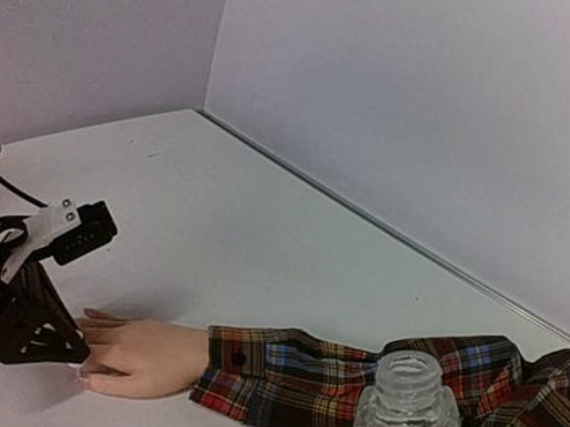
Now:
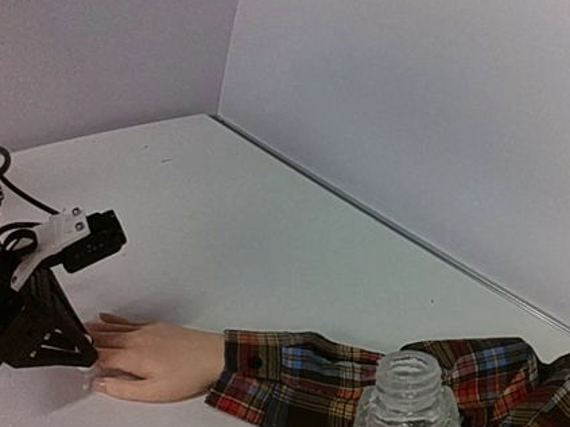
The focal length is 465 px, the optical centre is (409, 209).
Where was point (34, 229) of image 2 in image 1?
[24, 221]
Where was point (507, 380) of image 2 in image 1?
[491, 378]
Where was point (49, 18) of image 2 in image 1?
[37, 11]
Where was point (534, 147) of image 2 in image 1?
[520, 146]
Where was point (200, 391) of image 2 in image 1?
[184, 387]
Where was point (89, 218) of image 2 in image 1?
[79, 210]
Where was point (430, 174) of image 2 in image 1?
[416, 172]
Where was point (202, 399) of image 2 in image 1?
[186, 395]
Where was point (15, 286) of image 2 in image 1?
[5, 278]
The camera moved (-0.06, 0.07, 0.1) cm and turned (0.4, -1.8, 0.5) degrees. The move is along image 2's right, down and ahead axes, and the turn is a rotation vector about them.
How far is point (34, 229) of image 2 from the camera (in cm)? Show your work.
Same point in image 1: (24, 221)
Lens distortion: too large to triangulate
Depth ≈ 26.2 cm
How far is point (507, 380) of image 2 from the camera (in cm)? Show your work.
Same point in image 1: (491, 378)
Lens distortion: too large to triangulate
Depth ≈ 45.3 cm
